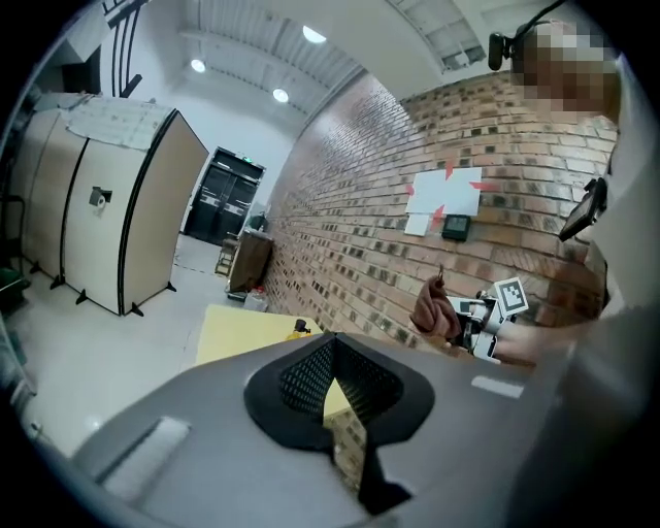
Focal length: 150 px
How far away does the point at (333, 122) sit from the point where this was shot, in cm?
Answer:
It's roughly 203.7 cm from the lens.
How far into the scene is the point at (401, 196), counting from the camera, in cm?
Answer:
Around 68.1 cm.
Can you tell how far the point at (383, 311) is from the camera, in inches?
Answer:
Looks like 23.8 in.
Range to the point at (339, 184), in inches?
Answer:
Estimated at 47.8 in.
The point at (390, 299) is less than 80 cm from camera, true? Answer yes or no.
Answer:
yes
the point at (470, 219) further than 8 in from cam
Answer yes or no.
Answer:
yes
